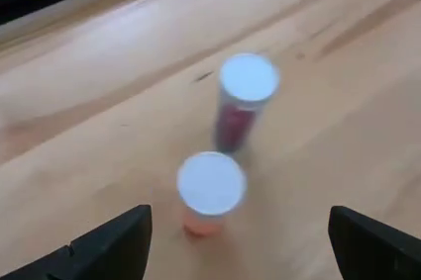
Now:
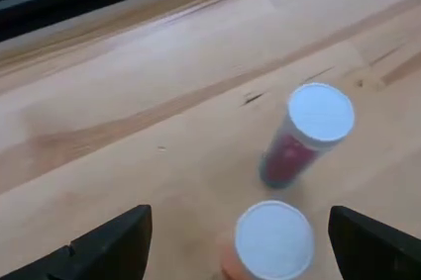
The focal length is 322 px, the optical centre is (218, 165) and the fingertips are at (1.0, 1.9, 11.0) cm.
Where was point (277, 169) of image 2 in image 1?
[223, 134]
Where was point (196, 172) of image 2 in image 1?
[156, 145]
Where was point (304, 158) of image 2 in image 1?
[244, 122]
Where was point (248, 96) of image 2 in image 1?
[200, 74]
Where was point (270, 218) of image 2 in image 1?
[208, 167]
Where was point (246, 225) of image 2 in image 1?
[188, 174]
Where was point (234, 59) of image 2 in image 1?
[186, 41]
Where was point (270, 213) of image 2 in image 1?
[208, 161]
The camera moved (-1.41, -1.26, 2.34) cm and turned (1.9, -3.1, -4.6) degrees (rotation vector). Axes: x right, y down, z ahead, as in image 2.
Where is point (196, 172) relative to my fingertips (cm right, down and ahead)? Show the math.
Same point in image 1: (156, 145)
Lens distortion: small
Corrected for the turn = (156, 145) rotated by (-1.9, 3.1, 4.6) degrees = (175, 152)
Shift in x = 175 - 196 = -21 px
Pixels from centre = 175 - 218 = -43 px
Depth = (focal length * move right - pixels from centre * move ahead) / shift = (322 * (-1.41) - (-43) * 2.34) / (-21) = (-454.02 - (-100.62)) / (-21) = -353.4 / (-21) = 16.8 cm
Right of the camera = (x - centre x) * depth / focal length = (196 - 218) * 16.8 / 322 = -1.1 cm
Down from the camera = (y - centre y) * depth / focal length = (172 - 165) * 16.8 / 322 = 0.4 cm
From the fingertips = (right, down, depth) - fingertips = (-1.1, 0.4, 16.8) - (1.0, 1.9, 11.0) = (-2.1, -1.5, 5.8) cm
Would the fingertips close on that exact spot? no
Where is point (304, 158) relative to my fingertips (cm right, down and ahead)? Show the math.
Same point in image 1: (244, 122)
Lens distortion: small
Corrected for the turn = (244, 122) rotated by (-1.9, 3.1, 4.6) degrees = (264, 136)
Shift in x = 264 - 304 = -40 px
Pixels from centre = 264 - 218 = 46 px
Depth = (focal length * move right - pixels from centre * move ahead) / shift = (322 * (-1.41) - 46 * 2.34) / (-40) = (-454.02 - 107.64) / (-40) = -561.66 / (-40) = 14.0 cm
Right of the camera = (x - centre x) * depth / focal length = (304 - 218) * 14.0 / 322 = 3.7 cm
Down from the camera = (y - centre y) * depth / focal length = (158 - 165) * 14.0 / 322 = -0.3 cm
From the fingertips = (right, down, depth) - fingertips = (3.7, -0.3, 14.0) - (1.0, 1.9, 11.0) = (2.7, -2.2, 3.0) cm
Would the fingertips close on that exact spot? no
